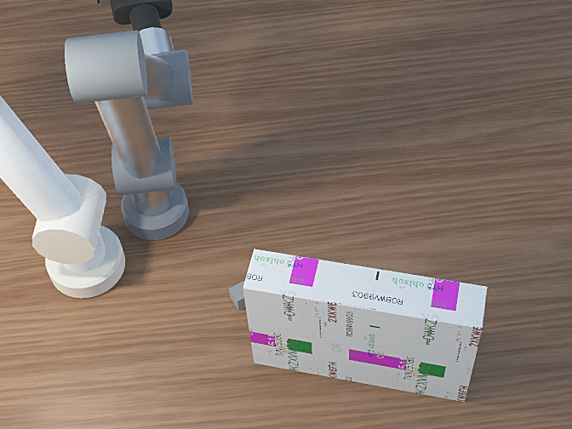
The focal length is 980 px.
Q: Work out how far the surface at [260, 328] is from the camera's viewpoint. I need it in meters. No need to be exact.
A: 1.2 m
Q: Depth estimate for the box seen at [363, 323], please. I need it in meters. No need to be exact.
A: 1.2 m
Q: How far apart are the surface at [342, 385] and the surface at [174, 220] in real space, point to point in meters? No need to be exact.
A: 0.3 m
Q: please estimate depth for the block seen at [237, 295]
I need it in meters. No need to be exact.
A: 1.4 m
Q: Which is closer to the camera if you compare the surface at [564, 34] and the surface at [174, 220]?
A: the surface at [174, 220]
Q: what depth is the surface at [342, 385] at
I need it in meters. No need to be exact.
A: 1.3 m
